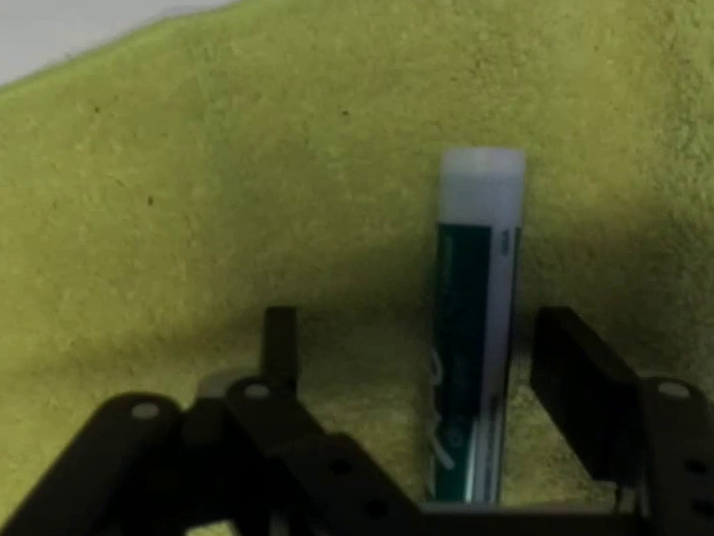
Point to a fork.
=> Not found.
Point to a green-and-white marker.
=> 468,312
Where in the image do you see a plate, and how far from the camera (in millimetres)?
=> No plate in view.
